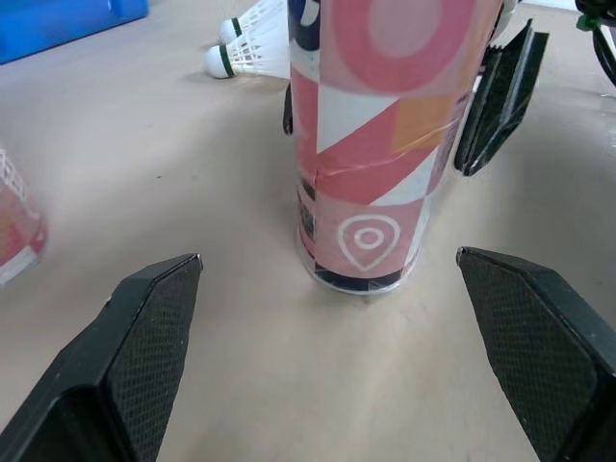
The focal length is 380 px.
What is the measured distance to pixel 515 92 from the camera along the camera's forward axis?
141 mm

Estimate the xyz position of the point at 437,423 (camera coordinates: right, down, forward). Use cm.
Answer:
(4.4, 6.5, 12.7)

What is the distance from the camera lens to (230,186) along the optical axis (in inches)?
8.23

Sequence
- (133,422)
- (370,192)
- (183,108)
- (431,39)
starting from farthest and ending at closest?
1. (183,108)
2. (370,192)
3. (431,39)
4. (133,422)

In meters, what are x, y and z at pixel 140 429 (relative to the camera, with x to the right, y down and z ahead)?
(-0.028, 0.034, 0.064)

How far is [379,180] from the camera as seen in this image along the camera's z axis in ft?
0.381

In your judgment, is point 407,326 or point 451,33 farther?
point 407,326

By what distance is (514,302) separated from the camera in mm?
76

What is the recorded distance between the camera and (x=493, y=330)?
86 mm

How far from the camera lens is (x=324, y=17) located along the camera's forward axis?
8.9 centimetres

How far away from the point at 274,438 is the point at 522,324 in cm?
8.6

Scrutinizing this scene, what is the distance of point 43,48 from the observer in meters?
0.329

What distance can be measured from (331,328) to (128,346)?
0.099 meters

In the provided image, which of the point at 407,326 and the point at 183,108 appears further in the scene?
the point at 183,108

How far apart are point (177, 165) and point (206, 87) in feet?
0.343

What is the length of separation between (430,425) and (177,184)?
6.56 inches

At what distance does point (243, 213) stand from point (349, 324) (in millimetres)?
80

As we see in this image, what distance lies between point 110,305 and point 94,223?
0.442 feet

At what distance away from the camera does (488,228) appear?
196 mm

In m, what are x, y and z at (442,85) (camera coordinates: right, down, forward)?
(0.034, -0.037, 0.096)

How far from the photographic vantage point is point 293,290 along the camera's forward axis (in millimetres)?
164

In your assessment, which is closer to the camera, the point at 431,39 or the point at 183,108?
the point at 431,39

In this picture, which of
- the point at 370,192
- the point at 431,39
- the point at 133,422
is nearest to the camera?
the point at 133,422
